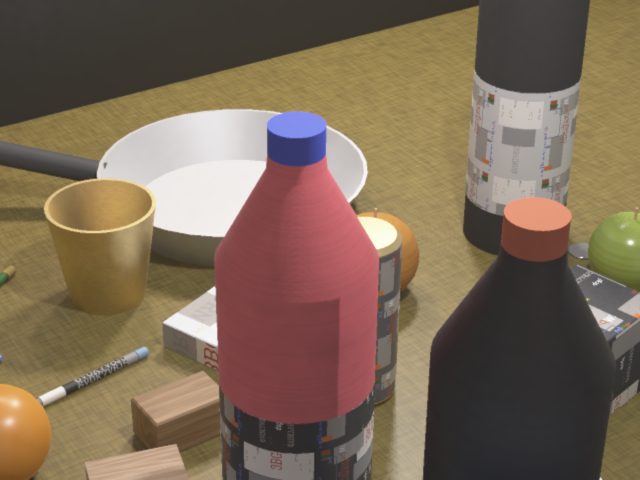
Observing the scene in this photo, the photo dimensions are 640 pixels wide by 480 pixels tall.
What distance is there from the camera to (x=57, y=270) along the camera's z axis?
114.3cm

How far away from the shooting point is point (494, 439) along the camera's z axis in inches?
24.46

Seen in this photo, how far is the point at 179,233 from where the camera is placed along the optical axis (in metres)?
1.112

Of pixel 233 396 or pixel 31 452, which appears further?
pixel 31 452

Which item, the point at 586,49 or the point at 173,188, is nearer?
the point at 173,188

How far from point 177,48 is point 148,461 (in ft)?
2.258

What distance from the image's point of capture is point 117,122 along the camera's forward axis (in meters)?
1.385

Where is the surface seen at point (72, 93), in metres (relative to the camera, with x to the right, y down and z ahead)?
(-0.256, -0.152, 1.403)

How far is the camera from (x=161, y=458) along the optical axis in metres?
0.860

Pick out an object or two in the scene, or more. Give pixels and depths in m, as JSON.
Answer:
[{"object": "bottle", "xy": [296, 320], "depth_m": 0.690}, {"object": "block", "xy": [178, 413], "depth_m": 0.928}]

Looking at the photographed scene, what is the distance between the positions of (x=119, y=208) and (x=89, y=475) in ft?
1.040

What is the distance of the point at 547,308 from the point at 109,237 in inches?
19.82

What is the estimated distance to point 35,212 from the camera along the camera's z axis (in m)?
1.226

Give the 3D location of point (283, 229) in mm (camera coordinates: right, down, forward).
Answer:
(-18, -5, 683)

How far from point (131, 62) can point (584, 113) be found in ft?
1.566

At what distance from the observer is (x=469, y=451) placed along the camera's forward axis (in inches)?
24.89

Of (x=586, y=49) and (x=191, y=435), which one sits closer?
(x=191, y=435)

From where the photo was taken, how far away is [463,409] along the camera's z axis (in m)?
0.624
